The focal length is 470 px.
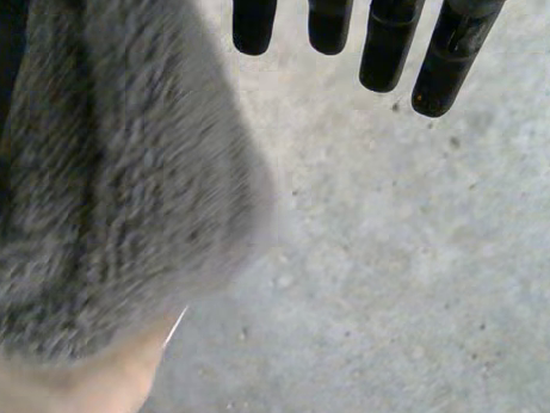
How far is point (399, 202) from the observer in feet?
1.802

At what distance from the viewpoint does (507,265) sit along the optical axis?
21.91 inches

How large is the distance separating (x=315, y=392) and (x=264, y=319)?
12.4cm

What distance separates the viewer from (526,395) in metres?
0.596

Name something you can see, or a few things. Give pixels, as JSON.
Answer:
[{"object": "grey fleecy cloth", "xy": [110, 199]}]

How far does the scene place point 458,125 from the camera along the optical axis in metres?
0.522

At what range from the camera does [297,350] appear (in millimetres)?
610

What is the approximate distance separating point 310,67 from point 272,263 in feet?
0.765

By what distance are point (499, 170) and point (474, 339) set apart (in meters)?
0.208

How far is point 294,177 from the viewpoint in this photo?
21.76 inches

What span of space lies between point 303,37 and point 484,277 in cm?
34.2

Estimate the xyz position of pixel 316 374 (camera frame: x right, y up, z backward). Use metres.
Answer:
(0.054, -0.220, -0.617)

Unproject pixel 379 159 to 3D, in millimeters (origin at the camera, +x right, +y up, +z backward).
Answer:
(116, 52, -539)

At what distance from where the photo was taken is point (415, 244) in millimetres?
560

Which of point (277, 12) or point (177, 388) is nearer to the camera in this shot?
point (277, 12)

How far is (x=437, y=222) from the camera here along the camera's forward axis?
0.551 meters
